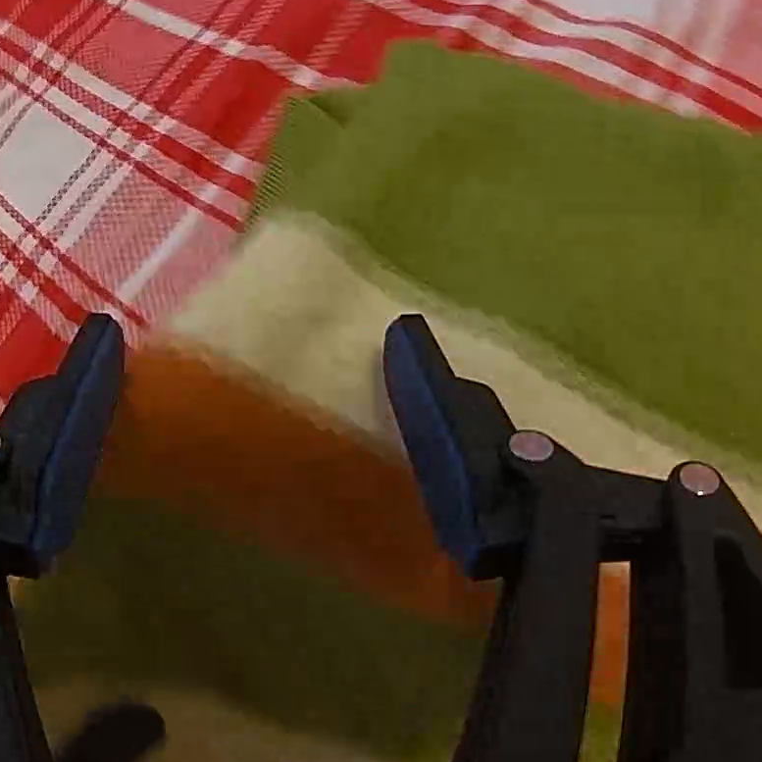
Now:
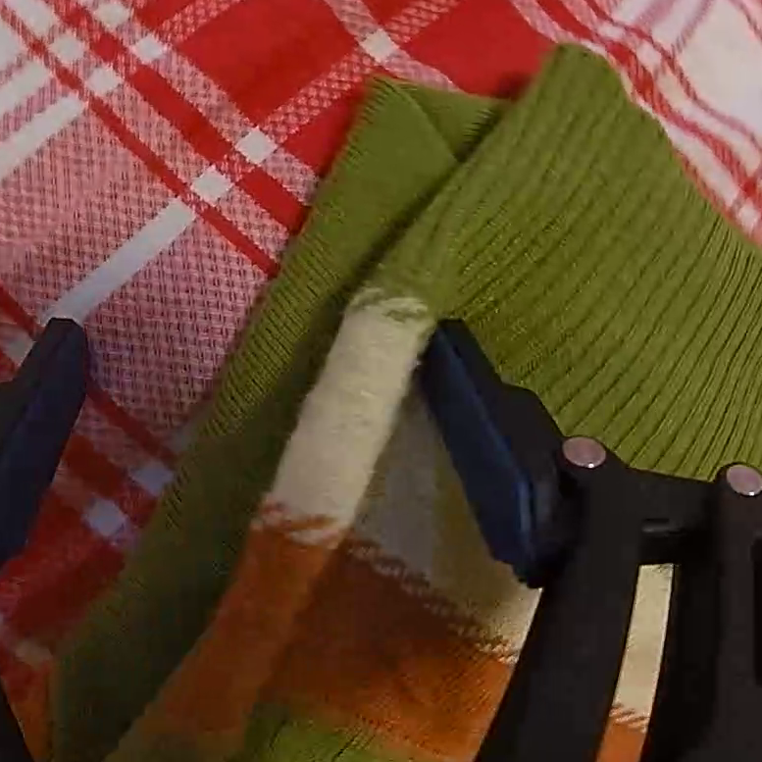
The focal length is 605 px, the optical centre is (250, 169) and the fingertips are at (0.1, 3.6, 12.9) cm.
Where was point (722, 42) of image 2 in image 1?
out of view
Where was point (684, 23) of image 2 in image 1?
out of view
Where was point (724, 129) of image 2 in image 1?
[602, 30]
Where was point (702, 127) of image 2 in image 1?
[578, 37]
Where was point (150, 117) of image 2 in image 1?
[169, 163]
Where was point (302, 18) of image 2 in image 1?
[250, 76]
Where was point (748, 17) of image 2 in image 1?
out of view
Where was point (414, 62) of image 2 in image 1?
[327, 78]
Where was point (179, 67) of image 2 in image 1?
[182, 129]
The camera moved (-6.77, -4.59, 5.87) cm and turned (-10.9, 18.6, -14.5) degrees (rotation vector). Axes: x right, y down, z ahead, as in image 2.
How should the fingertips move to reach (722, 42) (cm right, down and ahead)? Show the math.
Match in image 1: out of view, so can't triangulate
Depth: about 14.4 cm
Right of the camera: about 14.9 cm
Down from the camera: about -4.0 cm
Offset = (right, down, depth) - fingertips = (14.9, -4.0, 14.4) - (0.1, 3.6, 12.9) = (14.8, -7.6, 1.5) cm
Between the fingers? no
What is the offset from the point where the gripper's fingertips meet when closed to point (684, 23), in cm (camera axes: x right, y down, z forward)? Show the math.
Match in image 1: out of view, so can't triangulate
Depth: about 14.6 cm
Right of the camera: about 13.3 cm
Down from the camera: about -4.5 cm
Offset = (right, down, depth) - fingertips = (13.3, -4.5, 14.6) - (0.1, 3.6, 12.9) = (13.2, -8.1, 1.7) cm
Between the fingers? no
